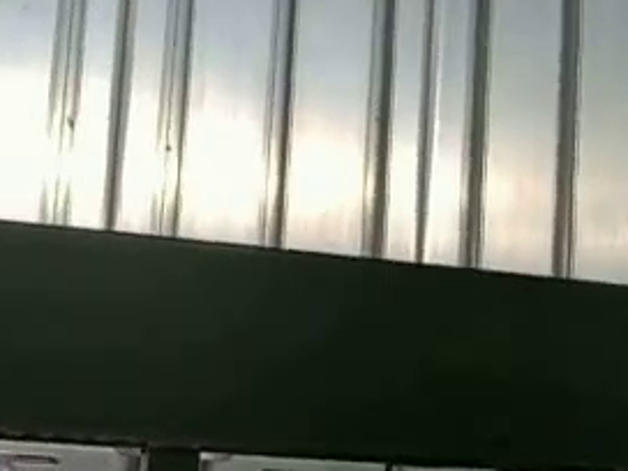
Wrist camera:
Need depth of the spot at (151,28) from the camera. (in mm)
350 mm
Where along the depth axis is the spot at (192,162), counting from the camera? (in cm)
34.6 cm
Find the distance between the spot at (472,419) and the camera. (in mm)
168 mm
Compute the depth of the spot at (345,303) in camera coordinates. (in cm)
16.4 cm
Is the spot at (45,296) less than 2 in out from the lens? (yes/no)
No
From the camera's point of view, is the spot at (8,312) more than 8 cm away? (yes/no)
Yes
